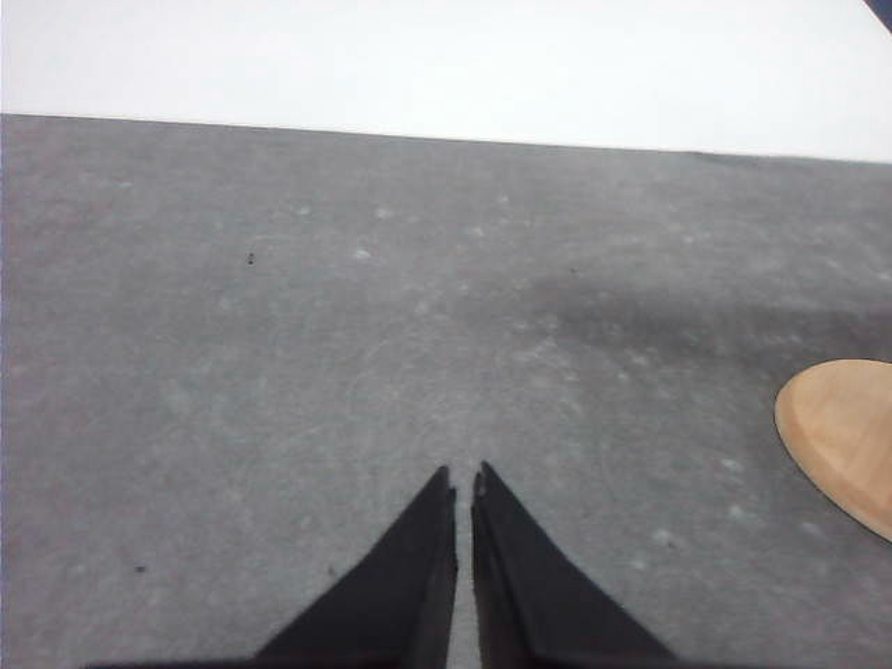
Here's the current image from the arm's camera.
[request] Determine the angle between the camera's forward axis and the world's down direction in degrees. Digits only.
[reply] 55
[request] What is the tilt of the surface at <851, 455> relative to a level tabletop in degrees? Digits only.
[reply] 1
